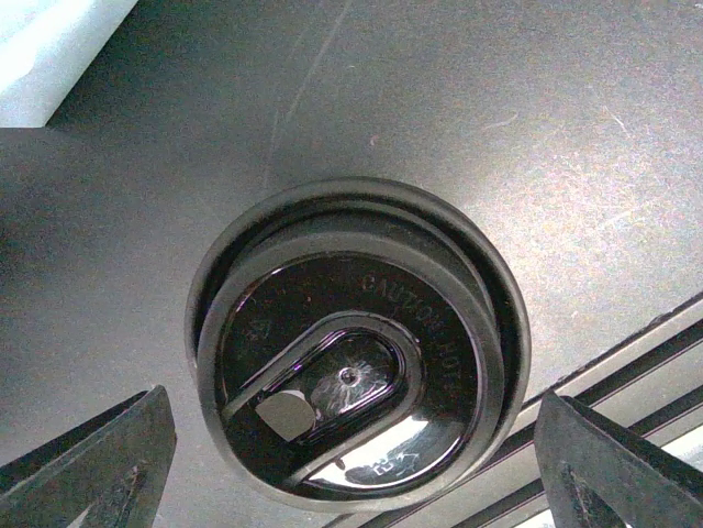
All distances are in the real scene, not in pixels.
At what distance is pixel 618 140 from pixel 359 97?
11.0 centimetres

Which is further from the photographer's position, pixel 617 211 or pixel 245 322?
pixel 617 211

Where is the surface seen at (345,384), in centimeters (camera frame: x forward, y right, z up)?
(10.2, -0.2, -2.7)

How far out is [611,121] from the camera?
0.578 feet

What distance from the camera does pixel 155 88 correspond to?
0.622ft

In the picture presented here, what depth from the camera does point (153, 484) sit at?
87 millimetres

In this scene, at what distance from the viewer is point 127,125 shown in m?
0.195

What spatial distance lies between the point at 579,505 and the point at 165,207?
7.68 inches

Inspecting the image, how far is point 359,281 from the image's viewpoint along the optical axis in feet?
0.303

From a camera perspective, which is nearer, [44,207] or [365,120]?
[365,120]

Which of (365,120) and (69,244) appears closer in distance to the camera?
(365,120)

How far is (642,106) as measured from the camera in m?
0.174

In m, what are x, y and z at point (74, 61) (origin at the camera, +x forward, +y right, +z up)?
(0.174, -0.113, 0.084)

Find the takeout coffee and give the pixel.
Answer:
[357,385]

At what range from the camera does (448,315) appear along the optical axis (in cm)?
9.3

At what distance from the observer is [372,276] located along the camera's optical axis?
3.61 inches

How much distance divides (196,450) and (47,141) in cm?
17.6

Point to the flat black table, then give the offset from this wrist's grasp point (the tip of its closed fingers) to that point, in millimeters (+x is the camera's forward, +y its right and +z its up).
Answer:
(571, 143), offset (84, 92, 85)

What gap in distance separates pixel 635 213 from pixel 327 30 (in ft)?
0.500
